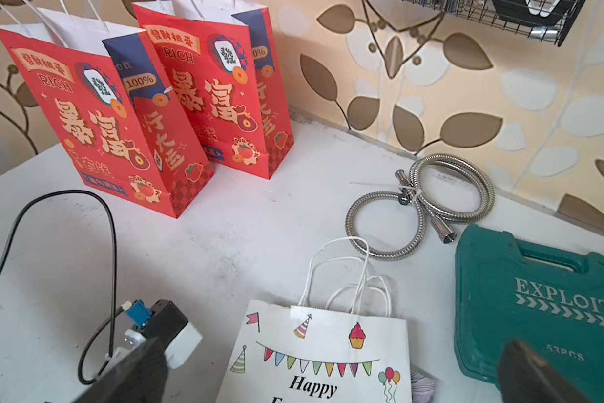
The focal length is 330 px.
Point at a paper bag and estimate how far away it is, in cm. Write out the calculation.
Position in the image: (312, 376)
Endpoints: (225, 373), (412, 397)
Apparent span = √((412 - 225)² + (397 - 373)²) = 189 px
True span ≈ 21.6 cm
Depth = focal length · true span / apparent span = 330 · 21.6 / 189 = 37.7 cm
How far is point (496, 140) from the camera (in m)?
0.599
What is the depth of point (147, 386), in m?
0.087
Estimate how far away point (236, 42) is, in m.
0.468
